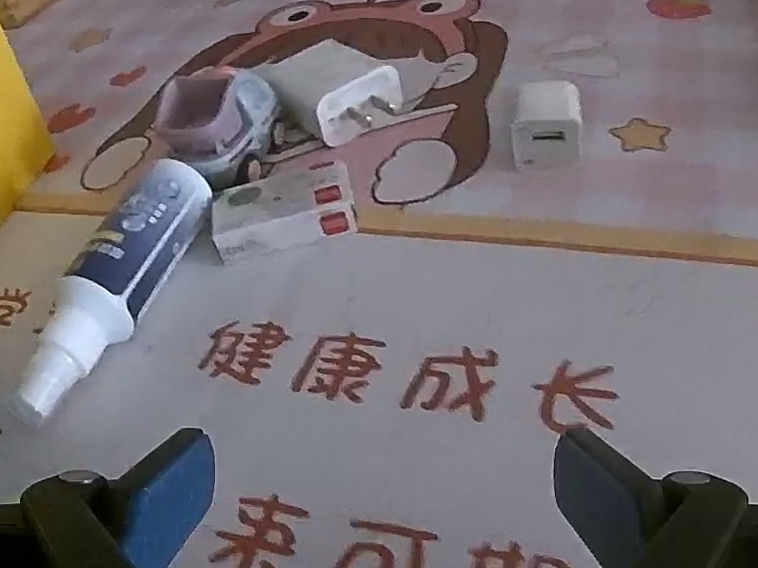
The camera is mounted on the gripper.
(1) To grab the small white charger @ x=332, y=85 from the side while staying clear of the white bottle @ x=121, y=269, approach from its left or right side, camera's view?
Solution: Right.
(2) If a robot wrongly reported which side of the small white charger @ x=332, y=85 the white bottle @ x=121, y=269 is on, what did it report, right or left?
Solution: Right.
